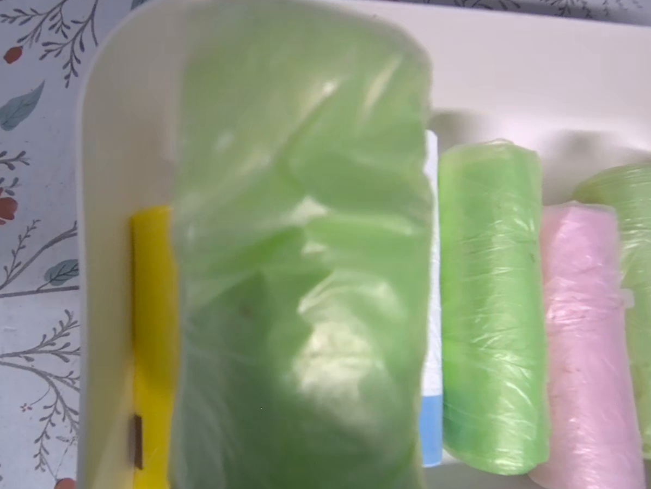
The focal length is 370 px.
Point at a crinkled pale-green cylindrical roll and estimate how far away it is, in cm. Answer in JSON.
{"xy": [496, 414], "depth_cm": 16.2}
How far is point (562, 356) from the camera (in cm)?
17.6
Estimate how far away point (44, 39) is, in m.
0.200
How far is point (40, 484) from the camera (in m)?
0.175
